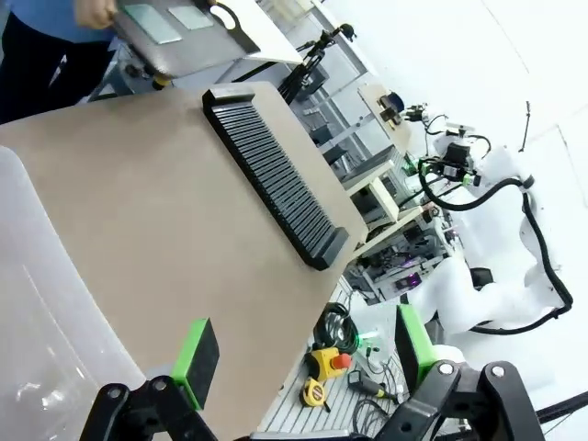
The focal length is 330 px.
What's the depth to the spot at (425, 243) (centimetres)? 300.9
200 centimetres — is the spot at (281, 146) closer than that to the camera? yes
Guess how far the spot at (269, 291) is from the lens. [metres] 0.626
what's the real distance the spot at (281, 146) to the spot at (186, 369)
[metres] 0.839
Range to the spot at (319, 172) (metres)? 1.010
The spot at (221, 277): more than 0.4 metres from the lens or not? yes
